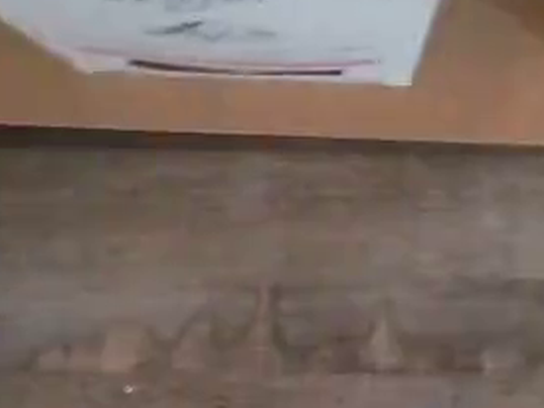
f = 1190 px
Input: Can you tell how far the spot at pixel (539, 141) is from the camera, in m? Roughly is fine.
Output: approx. 0.44 metres
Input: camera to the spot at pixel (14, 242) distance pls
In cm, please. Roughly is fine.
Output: approx. 52 centimetres
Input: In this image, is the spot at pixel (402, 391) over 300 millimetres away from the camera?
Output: yes
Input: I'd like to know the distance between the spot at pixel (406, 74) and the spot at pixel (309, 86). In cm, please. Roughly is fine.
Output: approx. 4 centimetres
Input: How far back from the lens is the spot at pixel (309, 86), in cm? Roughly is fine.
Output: approx. 44 centimetres
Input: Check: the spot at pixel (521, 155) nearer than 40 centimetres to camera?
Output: no
